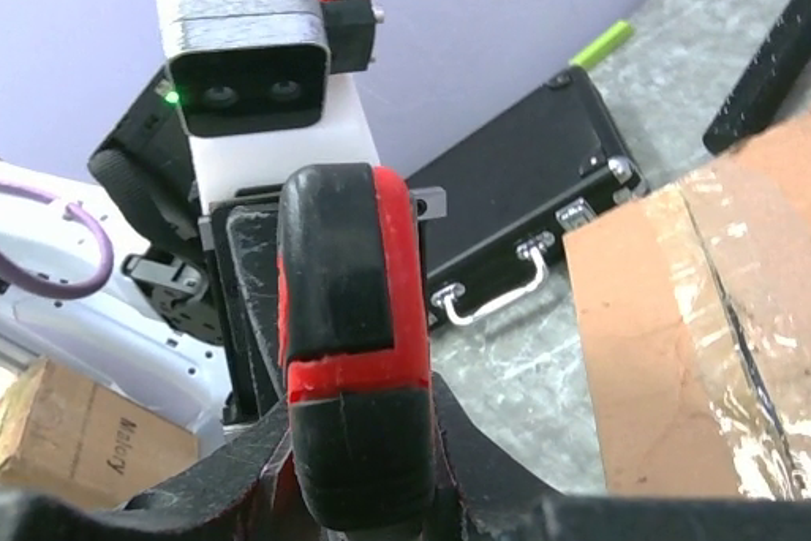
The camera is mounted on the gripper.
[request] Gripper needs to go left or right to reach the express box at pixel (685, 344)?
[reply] right
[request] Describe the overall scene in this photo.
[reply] A gripper holds a black and red object in the middle of the view, with a camera-like device showing a green light above it. Around it are cardboard boxes, a black case with a silver handle and a purple cable. The floor is a mottled grey, and a large pale surface fills much of the background.
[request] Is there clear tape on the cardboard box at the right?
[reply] Yes, clear shiny tape runs along its top.
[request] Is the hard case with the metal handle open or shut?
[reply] It is shut.
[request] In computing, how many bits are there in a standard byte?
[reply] A standard byte has eight bits.
